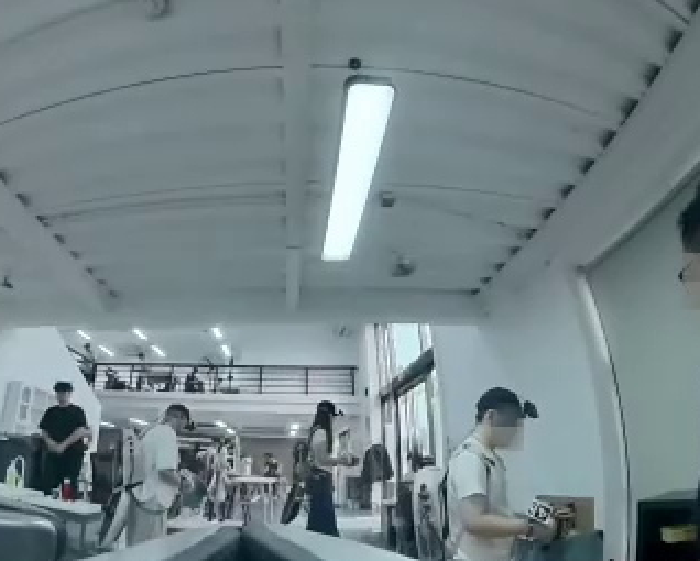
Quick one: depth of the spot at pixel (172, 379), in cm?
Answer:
Roughly 333.2 centimeters.
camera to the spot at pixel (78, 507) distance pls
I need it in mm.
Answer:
I'd say 1550 millimeters.
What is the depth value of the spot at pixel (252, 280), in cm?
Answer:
I'd say 280.3 centimeters.
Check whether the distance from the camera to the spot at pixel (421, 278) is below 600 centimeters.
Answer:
yes
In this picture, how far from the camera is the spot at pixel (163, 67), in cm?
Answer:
126.7 centimeters.
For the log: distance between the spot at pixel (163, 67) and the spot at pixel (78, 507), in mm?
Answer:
Close to 3004 millimeters.
